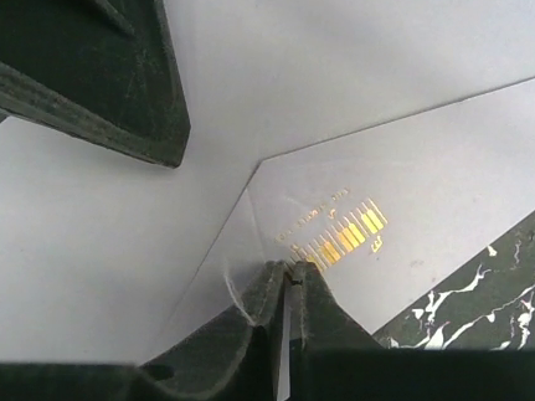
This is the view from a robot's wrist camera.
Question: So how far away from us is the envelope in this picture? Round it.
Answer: About 6 inches.

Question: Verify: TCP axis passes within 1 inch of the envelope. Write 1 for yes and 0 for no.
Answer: 0

